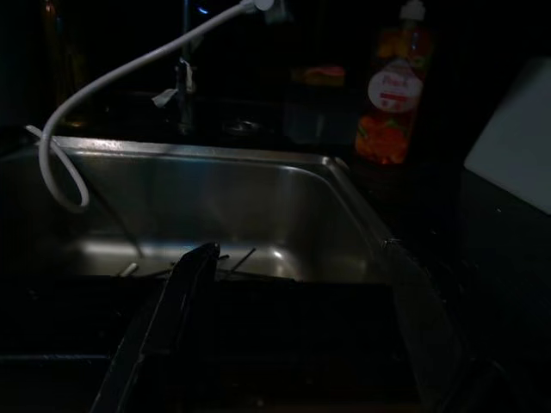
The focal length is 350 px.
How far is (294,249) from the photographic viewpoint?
665 mm

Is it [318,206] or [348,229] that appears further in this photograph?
[318,206]

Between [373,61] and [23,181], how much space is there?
0.59 m

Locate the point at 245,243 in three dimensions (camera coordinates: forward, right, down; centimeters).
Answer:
(70.0, -5.3, 8.8)

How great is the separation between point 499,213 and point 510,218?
0.01 m

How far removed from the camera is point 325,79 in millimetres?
607

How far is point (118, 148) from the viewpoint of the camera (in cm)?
62.3

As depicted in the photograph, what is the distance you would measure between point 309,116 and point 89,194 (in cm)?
42.2

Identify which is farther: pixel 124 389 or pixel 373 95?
pixel 373 95

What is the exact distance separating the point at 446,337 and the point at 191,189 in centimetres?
60.8

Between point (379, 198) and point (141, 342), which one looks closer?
point (141, 342)

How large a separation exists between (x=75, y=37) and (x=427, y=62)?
0.56 m

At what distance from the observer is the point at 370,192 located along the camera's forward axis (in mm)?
486

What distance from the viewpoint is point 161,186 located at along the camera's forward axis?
2.109 ft

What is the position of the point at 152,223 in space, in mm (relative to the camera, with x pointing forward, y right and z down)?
(674, -230, 47)

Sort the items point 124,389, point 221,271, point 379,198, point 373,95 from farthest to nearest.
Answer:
point 221,271, point 373,95, point 379,198, point 124,389

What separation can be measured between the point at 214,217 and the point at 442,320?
0.62m

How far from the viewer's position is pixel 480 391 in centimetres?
6.4

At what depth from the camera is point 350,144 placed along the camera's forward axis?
689 millimetres

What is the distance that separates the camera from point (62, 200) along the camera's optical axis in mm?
476

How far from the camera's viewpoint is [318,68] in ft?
1.97

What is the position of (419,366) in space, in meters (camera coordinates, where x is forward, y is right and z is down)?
(0.083, 0.035, 0.040)

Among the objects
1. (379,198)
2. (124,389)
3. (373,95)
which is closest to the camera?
(124,389)
